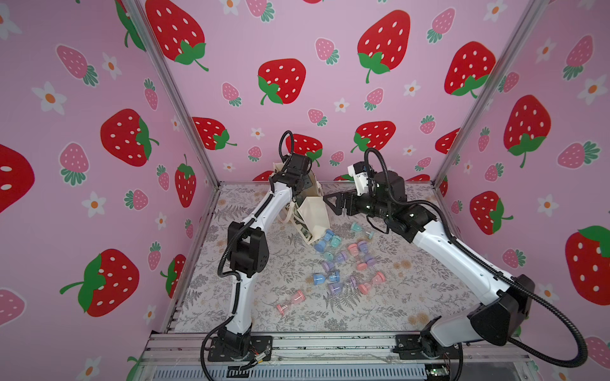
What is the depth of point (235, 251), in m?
0.58
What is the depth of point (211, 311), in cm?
83.3
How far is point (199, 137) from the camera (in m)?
1.05
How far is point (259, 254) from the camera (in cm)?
56.7
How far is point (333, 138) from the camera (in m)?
1.08
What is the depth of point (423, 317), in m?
0.82
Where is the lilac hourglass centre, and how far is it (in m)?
(335, 288), 0.847 m
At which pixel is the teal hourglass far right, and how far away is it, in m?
(370, 236), 0.996 m
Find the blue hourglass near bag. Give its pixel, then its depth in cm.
(328, 234), 101.0 cm
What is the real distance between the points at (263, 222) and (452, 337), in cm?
55.9
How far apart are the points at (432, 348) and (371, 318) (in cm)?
20.7
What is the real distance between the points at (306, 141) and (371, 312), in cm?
76.9
